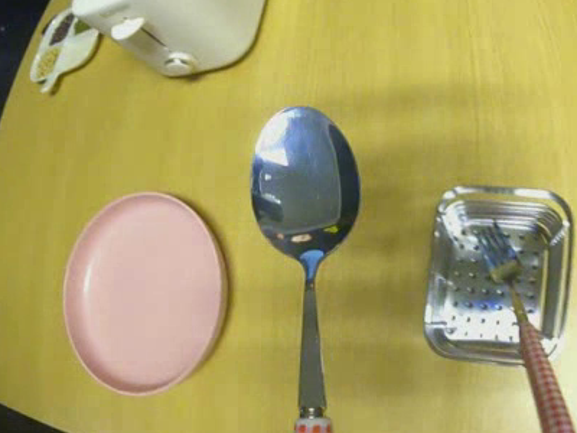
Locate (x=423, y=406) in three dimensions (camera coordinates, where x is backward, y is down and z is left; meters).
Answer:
(-0.314, 0.160, -0.100)

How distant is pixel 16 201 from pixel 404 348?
587mm

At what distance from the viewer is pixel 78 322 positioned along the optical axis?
1.522ft

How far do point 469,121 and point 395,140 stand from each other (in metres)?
0.064

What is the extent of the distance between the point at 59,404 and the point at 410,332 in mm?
434

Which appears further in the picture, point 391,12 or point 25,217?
point 25,217

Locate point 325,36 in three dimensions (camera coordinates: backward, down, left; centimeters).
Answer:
(-44.9, -21.1, -3.4)

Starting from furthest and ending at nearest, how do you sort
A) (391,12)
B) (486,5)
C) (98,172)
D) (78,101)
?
(78,101) > (98,172) > (391,12) > (486,5)

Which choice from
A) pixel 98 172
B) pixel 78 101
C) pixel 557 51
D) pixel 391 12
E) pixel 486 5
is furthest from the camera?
pixel 78 101

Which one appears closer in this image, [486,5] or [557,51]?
[557,51]

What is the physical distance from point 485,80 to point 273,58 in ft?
0.712

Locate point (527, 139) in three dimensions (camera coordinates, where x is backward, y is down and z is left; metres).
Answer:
(-0.333, -0.075, -0.184)

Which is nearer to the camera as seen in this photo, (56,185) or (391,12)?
(391,12)

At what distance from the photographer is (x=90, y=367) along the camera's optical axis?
436 millimetres

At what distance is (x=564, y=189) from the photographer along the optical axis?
311mm

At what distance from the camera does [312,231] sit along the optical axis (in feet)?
0.569

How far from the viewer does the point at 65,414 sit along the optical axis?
0.478 m

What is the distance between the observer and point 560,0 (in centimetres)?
34.5

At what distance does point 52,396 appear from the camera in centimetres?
49.5

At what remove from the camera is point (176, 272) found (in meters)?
0.442

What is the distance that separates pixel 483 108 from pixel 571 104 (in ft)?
0.244

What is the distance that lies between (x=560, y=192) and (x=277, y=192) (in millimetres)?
246

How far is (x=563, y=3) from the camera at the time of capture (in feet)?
1.127
